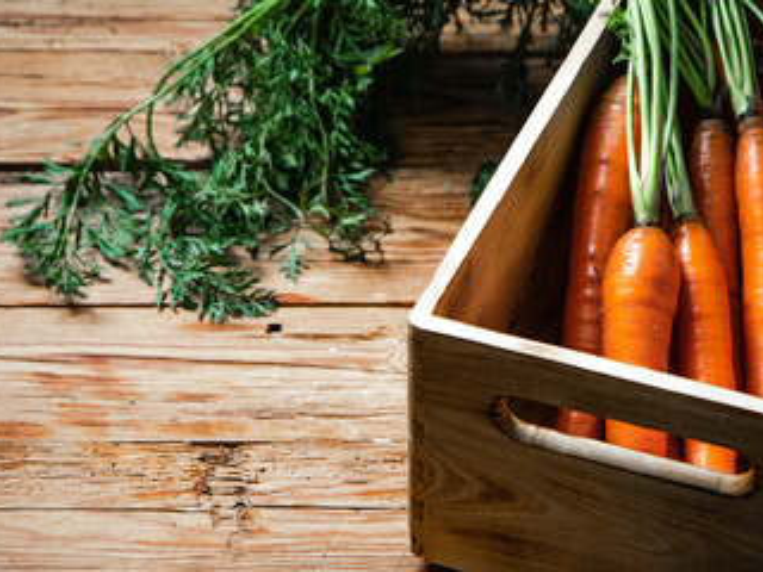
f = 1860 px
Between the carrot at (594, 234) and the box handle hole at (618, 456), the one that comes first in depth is the box handle hole.
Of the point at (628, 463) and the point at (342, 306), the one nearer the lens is the point at (628, 463).
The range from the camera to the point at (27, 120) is 950 mm.
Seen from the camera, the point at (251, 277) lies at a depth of 852 mm.
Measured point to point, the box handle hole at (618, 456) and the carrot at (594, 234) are 136 mm apart.
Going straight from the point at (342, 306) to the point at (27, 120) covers 216 mm.
